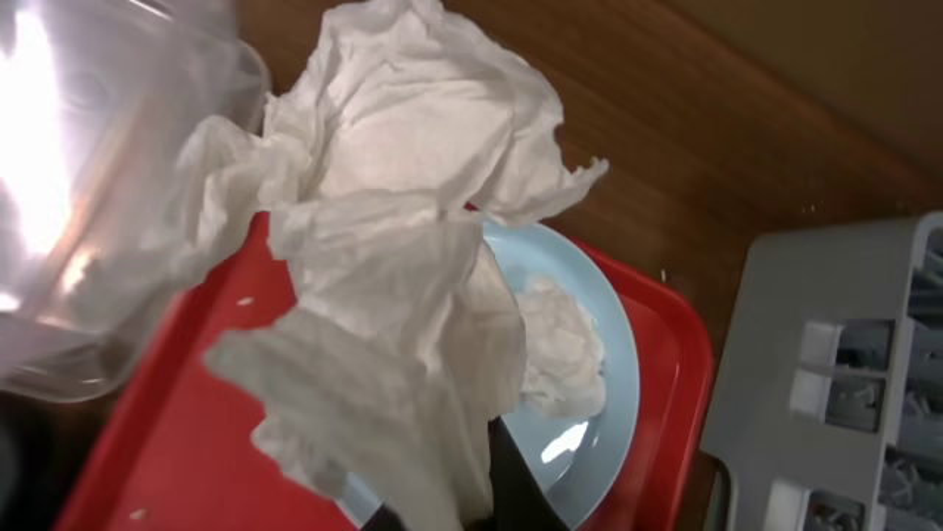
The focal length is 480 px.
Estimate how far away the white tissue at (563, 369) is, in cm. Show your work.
Actual size ≈ 7.5 cm
Edge pixels: (558, 285), (566, 416)
Size in the image = √((566 − 558)² + (416 − 285)²) = 131 px
Depth = focal length × actual size ÷ size in the image = 480 × 7.5 ÷ 131 = 27.5 cm
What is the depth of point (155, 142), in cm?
22.8
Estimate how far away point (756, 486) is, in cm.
27.4
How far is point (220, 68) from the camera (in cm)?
24.2
